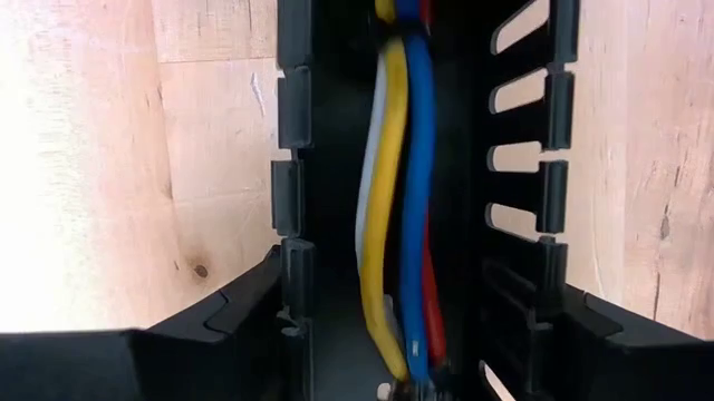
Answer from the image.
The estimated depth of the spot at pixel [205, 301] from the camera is 7.1 centimetres.
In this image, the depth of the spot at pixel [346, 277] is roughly 10.0 centimetres.
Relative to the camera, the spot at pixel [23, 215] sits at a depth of 9.9 centimetres.
